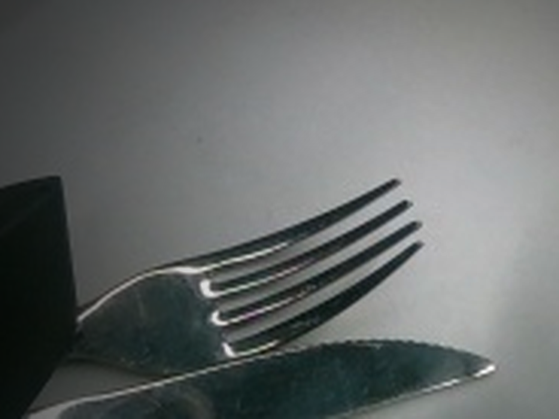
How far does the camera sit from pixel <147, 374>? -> Roughly 5.1 in from the viewpoint.
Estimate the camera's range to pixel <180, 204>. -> Close to 5.9 in.
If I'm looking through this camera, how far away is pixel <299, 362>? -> Its depth is about 5.1 in.
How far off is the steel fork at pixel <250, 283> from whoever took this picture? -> I'd say 5.5 in.
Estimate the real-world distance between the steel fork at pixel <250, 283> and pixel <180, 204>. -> About 1.0 in, straight-line.
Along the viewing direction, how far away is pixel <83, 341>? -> Approximately 5.1 in.
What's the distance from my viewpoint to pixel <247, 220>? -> Around 5.8 in.
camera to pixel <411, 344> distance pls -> Pixel <411, 344> sits about 5.2 in away.
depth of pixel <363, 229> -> That's 5.8 in.
